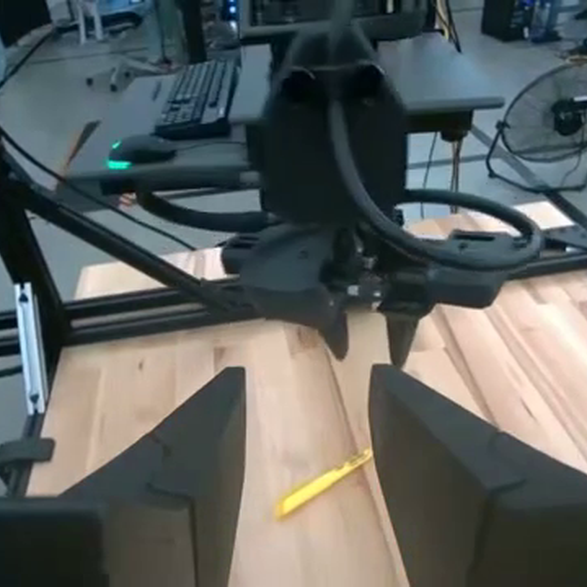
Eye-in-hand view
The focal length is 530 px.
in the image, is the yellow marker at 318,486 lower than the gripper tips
Yes.

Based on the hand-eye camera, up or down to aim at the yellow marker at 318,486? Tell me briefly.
Camera frame says down.

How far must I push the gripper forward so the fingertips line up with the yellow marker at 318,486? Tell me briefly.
I'd say 12.0 in.

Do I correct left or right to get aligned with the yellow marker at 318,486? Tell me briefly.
Right, no doubt.

